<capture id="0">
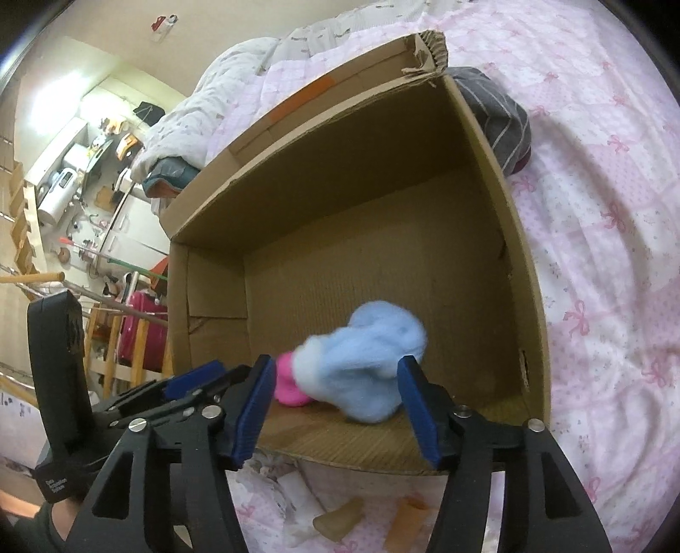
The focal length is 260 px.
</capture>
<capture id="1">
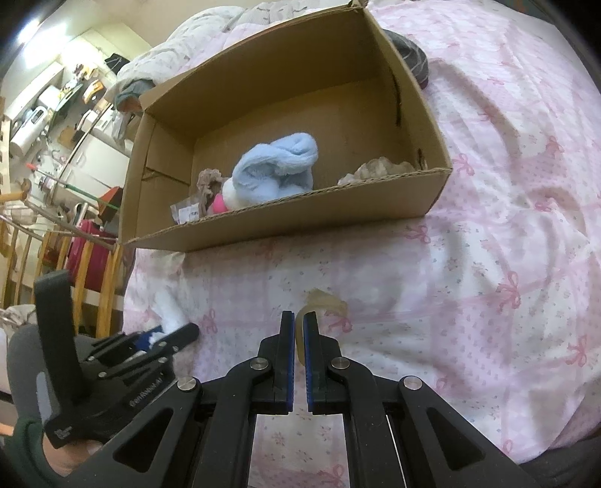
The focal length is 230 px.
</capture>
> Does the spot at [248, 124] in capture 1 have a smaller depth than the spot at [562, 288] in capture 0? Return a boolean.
False
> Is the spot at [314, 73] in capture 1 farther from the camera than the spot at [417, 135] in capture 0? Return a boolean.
True
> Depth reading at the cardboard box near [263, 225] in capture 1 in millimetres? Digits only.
164
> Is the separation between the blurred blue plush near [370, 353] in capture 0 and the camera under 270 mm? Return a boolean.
True
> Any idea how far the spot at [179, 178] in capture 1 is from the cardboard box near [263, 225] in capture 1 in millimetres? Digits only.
194
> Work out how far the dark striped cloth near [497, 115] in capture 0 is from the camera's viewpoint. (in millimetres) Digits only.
137
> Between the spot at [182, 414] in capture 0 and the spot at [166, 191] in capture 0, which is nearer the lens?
spot at [182, 414] in capture 0
